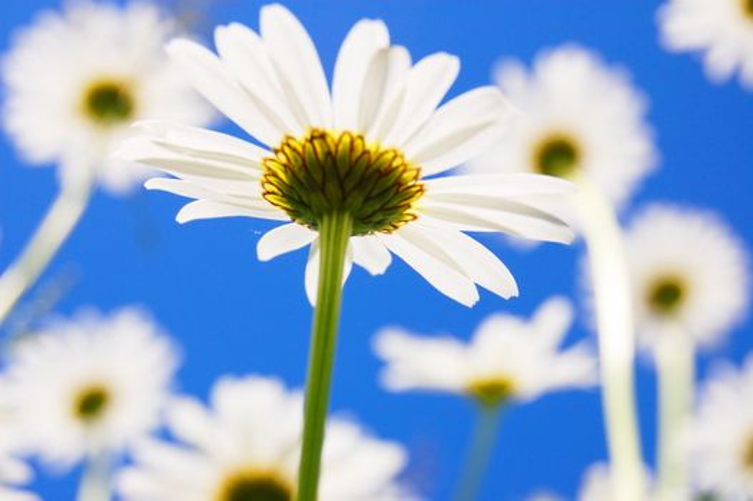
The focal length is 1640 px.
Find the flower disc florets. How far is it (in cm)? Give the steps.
Pixel: (342, 181)
Edge pixels: (264, 166), (423, 193)
Size in the image = √((423 − 264)² + (193 − 166)²) = 161 px
Real size ≈ 1.9 cm
Depth = focal length × real size ÷ size in the image = 1640 × 1.9 ÷ 161 = 19.4 cm
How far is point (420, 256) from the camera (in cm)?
19.2
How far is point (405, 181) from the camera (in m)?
0.20
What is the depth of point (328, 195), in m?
0.19
